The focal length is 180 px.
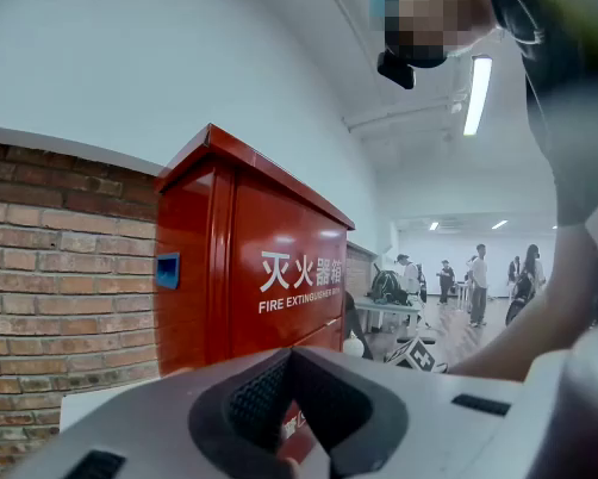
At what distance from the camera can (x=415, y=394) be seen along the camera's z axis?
0.047 meters

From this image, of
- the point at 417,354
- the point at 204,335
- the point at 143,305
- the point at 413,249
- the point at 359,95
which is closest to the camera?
the point at 204,335

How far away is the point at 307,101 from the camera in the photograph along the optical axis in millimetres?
1164

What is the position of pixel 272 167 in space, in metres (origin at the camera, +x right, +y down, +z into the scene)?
(-0.028, -0.078, 0.188)

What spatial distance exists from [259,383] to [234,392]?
0.015 metres

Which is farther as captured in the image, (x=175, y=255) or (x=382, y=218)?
(x=382, y=218)

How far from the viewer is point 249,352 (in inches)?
6.05

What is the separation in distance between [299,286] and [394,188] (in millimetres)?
3370

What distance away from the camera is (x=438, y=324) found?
2.868m

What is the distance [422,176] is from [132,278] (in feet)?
12.185

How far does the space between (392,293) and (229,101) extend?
229.4 cm

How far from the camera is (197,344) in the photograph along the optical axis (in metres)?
0.129

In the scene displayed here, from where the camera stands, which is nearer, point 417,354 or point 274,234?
point 274,234

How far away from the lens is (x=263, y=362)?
0.272 ft

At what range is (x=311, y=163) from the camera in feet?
3.738

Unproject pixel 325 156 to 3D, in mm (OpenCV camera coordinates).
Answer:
(208, -642, 1340)

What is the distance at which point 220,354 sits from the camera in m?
0.128

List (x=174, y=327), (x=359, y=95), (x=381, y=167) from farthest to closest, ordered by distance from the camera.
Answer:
1. (x=381, y=167)
2. (x=359, y=95)
3. (x=174, y=327)

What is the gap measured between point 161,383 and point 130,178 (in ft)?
2.181

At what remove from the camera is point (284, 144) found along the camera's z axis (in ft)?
2.955

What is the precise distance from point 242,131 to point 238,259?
0.709 m

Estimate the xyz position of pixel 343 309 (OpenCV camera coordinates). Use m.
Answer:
(0.101, 0.154, 0.376)

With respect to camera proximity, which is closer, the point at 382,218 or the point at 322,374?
the point at 322,374
